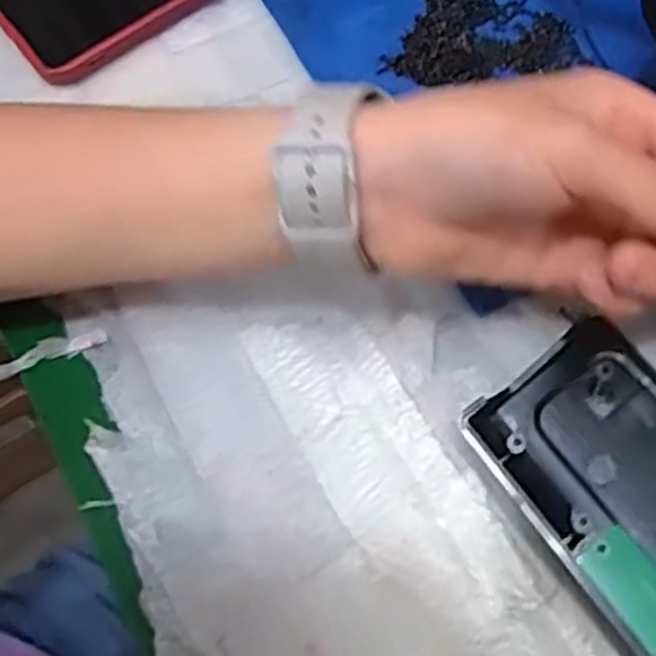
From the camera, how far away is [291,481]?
30.2cm

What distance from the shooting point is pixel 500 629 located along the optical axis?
0.280m

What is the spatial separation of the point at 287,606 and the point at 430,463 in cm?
6.3

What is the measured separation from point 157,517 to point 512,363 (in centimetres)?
13.2

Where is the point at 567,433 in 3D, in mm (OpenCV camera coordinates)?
(84, 34, 294)

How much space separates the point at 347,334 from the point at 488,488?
7.3 centimetres

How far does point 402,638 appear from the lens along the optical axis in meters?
0.284

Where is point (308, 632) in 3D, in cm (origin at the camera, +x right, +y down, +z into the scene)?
(-0.4, 9.2, 29.2)

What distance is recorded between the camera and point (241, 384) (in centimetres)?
31.8

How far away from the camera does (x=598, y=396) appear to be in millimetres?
294

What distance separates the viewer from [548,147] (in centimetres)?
22.0

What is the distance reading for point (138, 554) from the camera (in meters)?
0.309

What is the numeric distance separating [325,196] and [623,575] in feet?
0.489

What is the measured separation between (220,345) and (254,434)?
0.036m

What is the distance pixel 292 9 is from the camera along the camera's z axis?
1.243 feet

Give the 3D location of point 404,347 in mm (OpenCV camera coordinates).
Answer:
(29, 5, 315)

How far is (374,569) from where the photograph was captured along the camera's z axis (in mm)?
291

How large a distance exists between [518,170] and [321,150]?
0.056 meters
